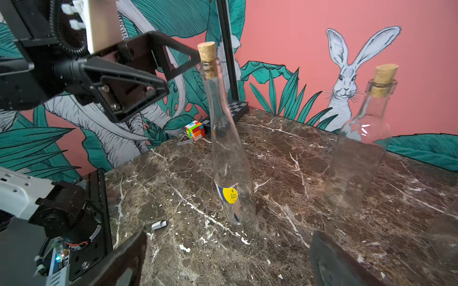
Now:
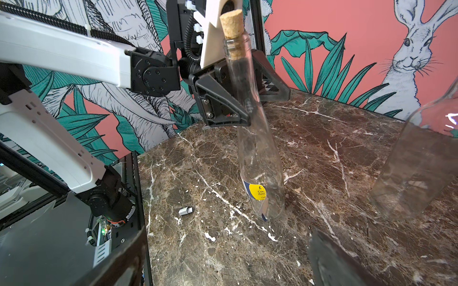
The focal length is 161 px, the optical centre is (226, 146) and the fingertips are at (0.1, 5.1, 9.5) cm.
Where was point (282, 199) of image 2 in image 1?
[253, 205]
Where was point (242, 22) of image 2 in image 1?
[215, 51]
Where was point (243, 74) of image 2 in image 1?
[216, 90]
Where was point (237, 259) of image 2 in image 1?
[212, 266]
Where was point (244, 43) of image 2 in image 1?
[217, 67]
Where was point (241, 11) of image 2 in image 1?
[214, 42]
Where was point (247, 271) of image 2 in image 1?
[222, 277]
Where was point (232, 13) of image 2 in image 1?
[207, 43]
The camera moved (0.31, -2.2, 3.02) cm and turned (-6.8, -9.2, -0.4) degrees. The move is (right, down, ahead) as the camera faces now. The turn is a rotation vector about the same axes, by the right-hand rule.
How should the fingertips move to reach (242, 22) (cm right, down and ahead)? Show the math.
Match in image 1: (215, 51)
Lens distortion: small
Corrected for the turn = (215, 51) rotated by (6.8, 9.2, 0.4) degrees = (242, 23)
Parallax in y = 23 − 22 = 1 px, too small to triangulate
Depth by eye ≈ 15.2 cm
Right of the camera ≈ 1.4 cm
Down from the camera ≈ -11.0 cm
From the fingertips = (right, down, depth) − fingertips = (1.4, -11.0, 15.2) − (0.1, 5.1, 9.5) = (1.3, -16.1, 5.7) cm
Would the fingertips close on that exact spot? no
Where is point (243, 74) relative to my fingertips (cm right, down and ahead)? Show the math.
Match in image 1: (216, 90)
Lens distortion: small
Corrected for the turn = (216, 90) rotated by (6.8, 9.2, 0.4) degrees = (243, 67)
Parallax in y = 67 − 74 = -7 px, too small to triangulate
Depth by eye ≈ 17.2 cm
Right of the camera ≈ 1.8 cm
Down from the camera ≈ -7.3 cm
From the fingertips = (right, down, depth) − fingertips = (1.8, -7.3, 17.2) − (0.1, 5.1, 9.5) = (1.7, -12.4, 7.7) cm
Would the fingertips close on that exact spot? no
